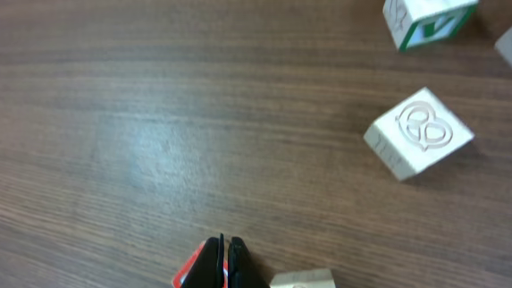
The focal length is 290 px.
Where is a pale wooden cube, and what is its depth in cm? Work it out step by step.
Location: (413, 136)
Edges: (397, 106), (436, 162)
Size in pixels = √((436 - 397)² + (162 - 106)²) = 68 px
Physical size ≈ 3.0 cm
Distance = focal length × physical size / size in pixels = 290 × 3.0 / 68 = 12.8 cm
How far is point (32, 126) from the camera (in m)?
0.249
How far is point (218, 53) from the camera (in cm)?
21.1
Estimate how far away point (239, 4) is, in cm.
21.6
